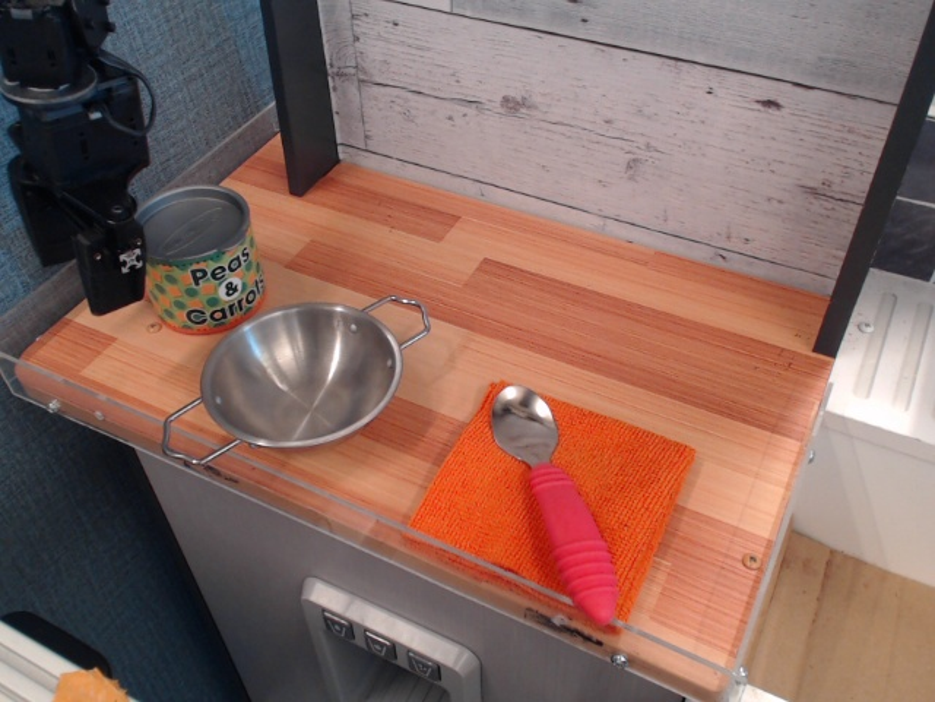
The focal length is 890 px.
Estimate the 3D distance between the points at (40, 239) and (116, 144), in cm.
8.1
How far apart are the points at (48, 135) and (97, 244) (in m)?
0.050
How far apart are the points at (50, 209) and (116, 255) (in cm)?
7.7
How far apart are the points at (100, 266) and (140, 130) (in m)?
0.066
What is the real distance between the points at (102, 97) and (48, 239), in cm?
10.1
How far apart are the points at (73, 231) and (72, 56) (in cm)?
11.7
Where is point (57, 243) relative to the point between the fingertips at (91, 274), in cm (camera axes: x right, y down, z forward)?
-2.0, -1.6, 0.6
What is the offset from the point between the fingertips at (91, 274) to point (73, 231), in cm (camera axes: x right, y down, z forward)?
-1.3, -2.3, 0.9
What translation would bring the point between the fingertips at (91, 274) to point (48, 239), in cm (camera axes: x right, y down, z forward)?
-2.2, -1.8, 0.1
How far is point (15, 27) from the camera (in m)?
0.354
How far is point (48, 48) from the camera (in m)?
0.361
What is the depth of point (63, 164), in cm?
39.3
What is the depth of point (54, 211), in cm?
44.9
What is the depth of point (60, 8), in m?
0.356
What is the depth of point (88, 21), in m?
0.367
